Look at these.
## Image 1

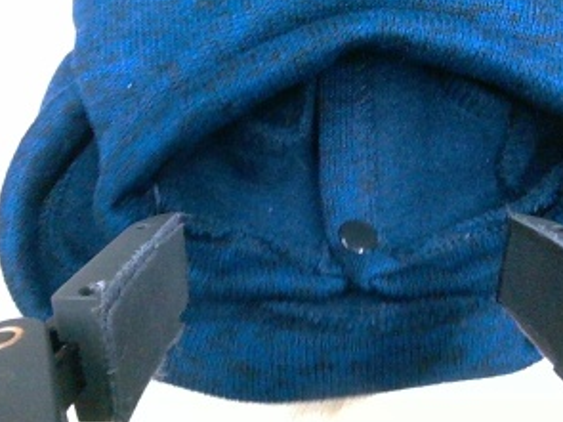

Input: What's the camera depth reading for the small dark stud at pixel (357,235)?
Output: About 11.5 cm from the camera.
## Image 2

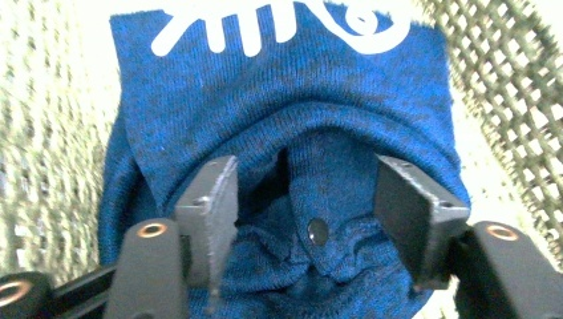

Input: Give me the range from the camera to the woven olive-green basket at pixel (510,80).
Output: The camera is 19.1 cm from the woven olive-green basket at pixel (510,80).
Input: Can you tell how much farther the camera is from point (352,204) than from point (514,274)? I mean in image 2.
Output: Roughly 9.7 cm farther from the camera.
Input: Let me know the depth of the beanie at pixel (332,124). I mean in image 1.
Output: It's 11.7 cm away.
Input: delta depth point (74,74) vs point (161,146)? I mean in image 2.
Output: 4.1 cm behind.
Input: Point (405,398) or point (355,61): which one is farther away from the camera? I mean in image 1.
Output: Point (405,398).
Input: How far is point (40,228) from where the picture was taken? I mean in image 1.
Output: 13.4 cm.
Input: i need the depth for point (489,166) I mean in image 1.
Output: I'd estimate 12.0 cm.
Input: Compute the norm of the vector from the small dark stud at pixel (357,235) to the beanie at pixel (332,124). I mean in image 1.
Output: Close to 3.2 cm.
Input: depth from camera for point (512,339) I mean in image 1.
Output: That's 11.1 cm.
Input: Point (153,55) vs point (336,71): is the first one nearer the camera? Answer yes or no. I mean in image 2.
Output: no
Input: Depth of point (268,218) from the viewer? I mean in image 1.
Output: 12.5 cm or so.
